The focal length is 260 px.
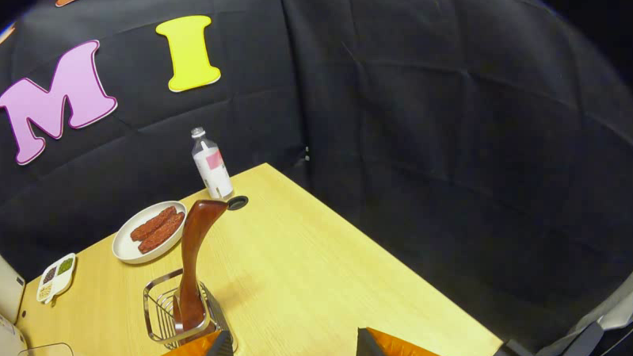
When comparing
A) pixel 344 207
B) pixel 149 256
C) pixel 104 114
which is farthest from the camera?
pixel 344 207

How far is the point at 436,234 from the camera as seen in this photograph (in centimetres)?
73.0

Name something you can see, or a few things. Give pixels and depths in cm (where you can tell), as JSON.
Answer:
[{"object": "wooden table", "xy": [322, 273], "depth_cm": 34.6}, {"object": "wooden spoon", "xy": [190, 257], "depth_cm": 21.8}, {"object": "small bottle", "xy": [211, 163], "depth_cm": 53.9}, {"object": "wire chopstick holder", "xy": [166, 319]}]

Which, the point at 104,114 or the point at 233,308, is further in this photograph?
the point at 104,114

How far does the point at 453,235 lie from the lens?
2.243 ft

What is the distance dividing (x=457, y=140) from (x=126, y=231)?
881mm

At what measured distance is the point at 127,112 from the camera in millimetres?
570

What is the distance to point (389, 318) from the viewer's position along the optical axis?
0.262m

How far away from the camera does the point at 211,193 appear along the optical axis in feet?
1.889

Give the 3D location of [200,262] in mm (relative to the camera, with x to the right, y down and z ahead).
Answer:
(-207, 163, 396)

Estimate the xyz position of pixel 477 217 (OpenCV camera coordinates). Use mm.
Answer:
(454, 100, 607)

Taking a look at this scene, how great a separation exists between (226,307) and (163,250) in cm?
22.2

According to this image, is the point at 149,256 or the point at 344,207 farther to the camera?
the point at 344,207

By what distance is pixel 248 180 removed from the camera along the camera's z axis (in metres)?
0.661

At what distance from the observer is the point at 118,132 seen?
565 millimetres

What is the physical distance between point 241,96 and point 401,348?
0.874 meters

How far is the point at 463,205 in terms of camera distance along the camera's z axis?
0.636 m

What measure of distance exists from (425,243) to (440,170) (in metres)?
0.290
